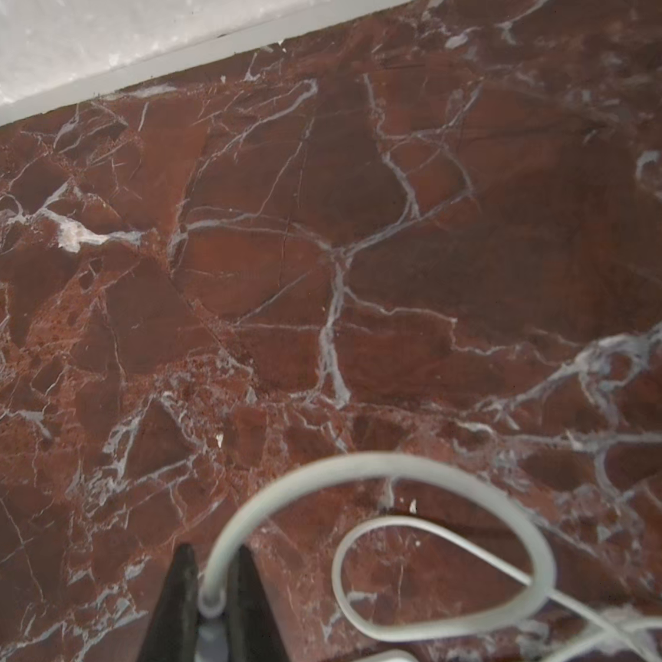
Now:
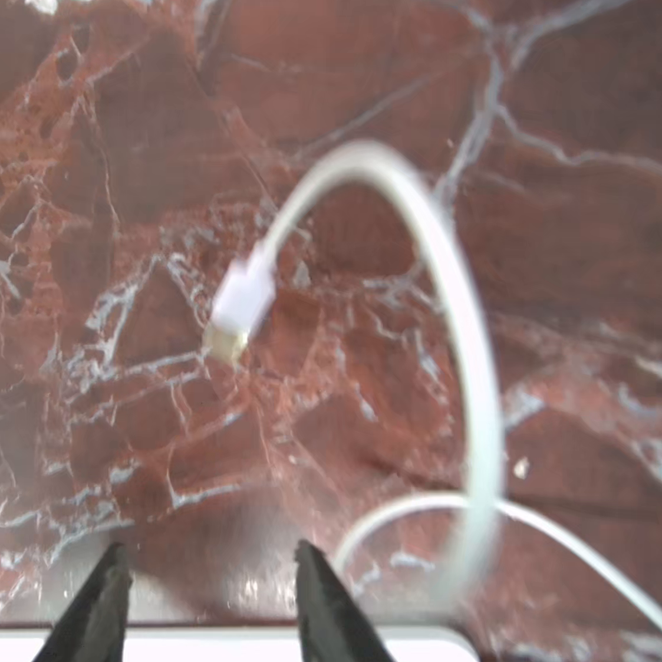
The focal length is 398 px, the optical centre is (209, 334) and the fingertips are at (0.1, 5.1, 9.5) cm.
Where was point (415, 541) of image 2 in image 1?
[359, 578]
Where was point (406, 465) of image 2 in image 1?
[341, 519]
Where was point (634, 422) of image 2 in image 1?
[467, 462]
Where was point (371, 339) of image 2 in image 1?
[301, 432]
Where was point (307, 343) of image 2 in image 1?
[261, 441]
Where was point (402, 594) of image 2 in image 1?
[360, 627]
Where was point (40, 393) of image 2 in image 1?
[66, 512]
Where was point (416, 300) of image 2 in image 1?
[324, 403]
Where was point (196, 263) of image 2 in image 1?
[180, 396]
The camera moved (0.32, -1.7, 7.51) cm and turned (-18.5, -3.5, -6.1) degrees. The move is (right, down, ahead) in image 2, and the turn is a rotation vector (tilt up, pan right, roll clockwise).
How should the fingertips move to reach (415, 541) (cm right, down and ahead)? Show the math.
In image 1: (359, 578)
Lens distortion: small
With the camera's turn undone = (359, 578) rotated by (18.5, 3.5, 6.1) degrees = (348, 443)
Shift in y = 443 - 541 = -98 px
Pixels from centre = 443 - 334 = 109 px
Depth = (focal length · move down - pixels from centre · move ahead) / shift = (398 · (-1.7) - 109 · 7.51) / (-98) = (-676.6 - 818.59) / (-98) = -1495.19 / (-98) = 15.3 cm
Right of the camera ≈ 8.0 cm
Down from the camera ≈ 7.4 cm
From the fingertips = (right, down, depth) - fingertips = (8.0, 7.4, 15.3) - (0.1, 5.1, 9.5) = (7.9, 2.3, 5.8) cm
Is that point where the fingertips would close? no
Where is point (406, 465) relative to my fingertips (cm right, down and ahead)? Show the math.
In image 1: (341, 519)
Lens distortion: small, but non-square pixels can throw off triangulation
Estimated depth ≈ 14.4 cm
Right of the camera ≈ 7.2 cm
Down from the camera ≈ 4.4 cm
From the fingertips = (right, down, depth) - fingertips = (7.2, 4.4, 14.4) - (0.1, 5.1, 9.5) = (7.1, -0.7, 4.9) cm
Is that point where the fingertips would close? no
